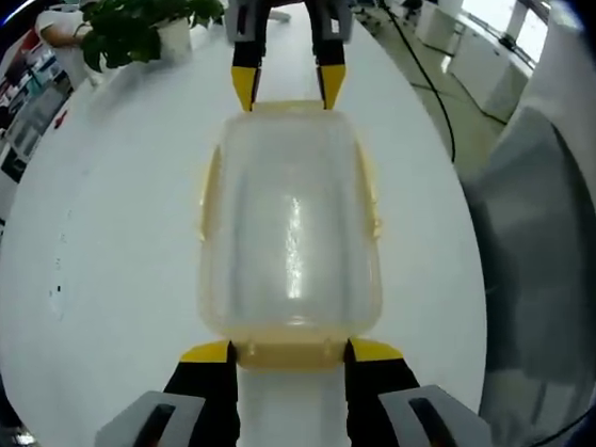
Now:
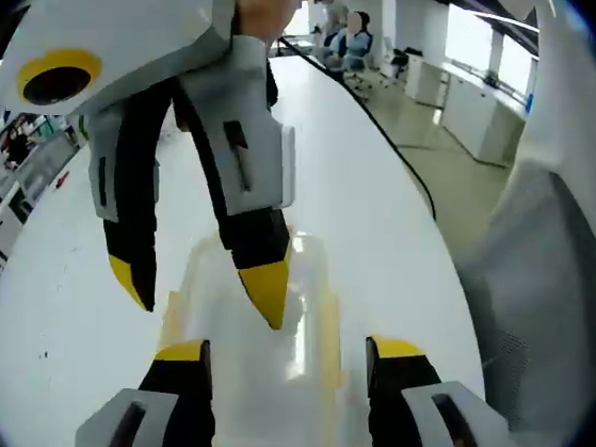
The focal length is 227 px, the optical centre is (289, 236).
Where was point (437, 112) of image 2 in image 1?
[447, 58]
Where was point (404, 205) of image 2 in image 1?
[417, 125]
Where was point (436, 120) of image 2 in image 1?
[445, 65]
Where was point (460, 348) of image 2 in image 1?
[465, 253]
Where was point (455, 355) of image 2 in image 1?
[462, 259]
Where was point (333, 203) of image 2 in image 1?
[353, 113]
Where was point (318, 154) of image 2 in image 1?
hidden
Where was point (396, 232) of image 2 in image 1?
[410, 144]
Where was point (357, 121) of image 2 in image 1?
[372, 50]
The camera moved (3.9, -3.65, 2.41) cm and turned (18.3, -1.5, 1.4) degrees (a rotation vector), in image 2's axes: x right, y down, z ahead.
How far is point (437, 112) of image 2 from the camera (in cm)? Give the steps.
Same point in image 1: (447, 58)
Lens distortion: too large to triangulate
Depth by eye ~ 247.3 cm
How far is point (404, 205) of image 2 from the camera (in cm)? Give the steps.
Same point in image 1: (417, 125)
Lens distortion: too large to triangulate
Depth by eye ~ 28.6 cm
